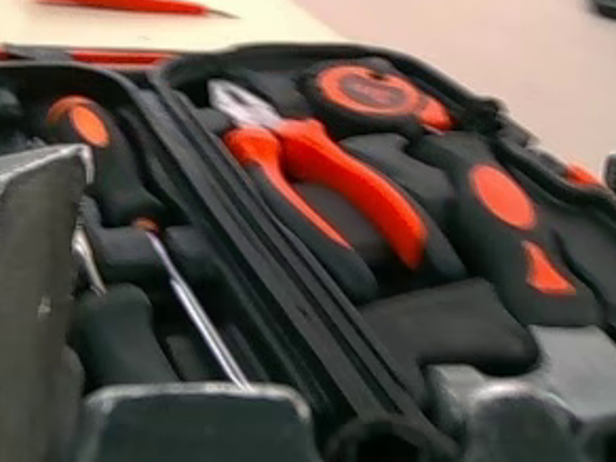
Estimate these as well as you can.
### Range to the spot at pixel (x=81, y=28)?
45.6 centimeters.

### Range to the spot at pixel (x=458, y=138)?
33.8 centimeters.

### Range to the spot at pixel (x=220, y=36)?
47.7 centimeters.

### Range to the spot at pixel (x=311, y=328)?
23.1 centimeters.

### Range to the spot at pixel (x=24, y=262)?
8.2 centimeters.

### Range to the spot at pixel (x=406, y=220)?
28.2 centimeters.

